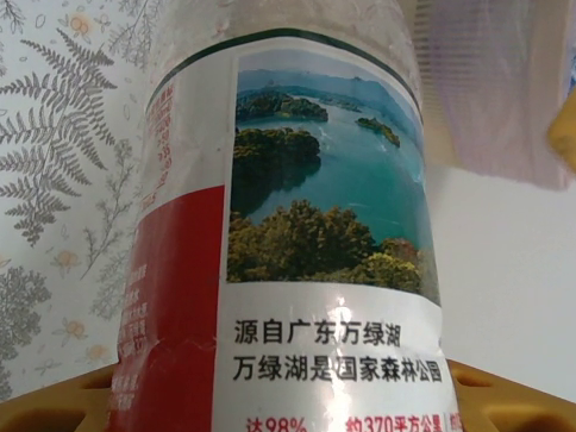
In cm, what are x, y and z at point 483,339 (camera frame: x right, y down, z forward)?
(29.1, 18.4, 69.9)

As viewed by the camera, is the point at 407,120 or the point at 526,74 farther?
the point at 526,74

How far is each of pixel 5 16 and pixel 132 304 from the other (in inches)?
12.81

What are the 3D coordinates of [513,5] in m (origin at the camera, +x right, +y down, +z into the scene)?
(0.146, -0.136, 0.301)

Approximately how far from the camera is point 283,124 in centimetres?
6.4

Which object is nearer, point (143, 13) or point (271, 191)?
point (271, 191)

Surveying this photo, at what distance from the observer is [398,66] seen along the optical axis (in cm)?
8.1

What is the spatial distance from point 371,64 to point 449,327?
2.375 feet

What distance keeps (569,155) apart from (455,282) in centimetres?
70.1

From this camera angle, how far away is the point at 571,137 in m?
0.098

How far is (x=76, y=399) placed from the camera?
73mm

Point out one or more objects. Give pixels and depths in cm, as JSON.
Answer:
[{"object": "red-labelled plastic bottle", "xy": [293, 224], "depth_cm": 5.8}]

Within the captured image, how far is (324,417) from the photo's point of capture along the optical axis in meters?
0.051

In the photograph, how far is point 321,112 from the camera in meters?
0.066

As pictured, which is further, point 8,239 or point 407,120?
point 8,239

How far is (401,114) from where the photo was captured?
76 millimetres

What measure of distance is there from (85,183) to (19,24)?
4.82 inches

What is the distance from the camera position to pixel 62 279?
37.2cm
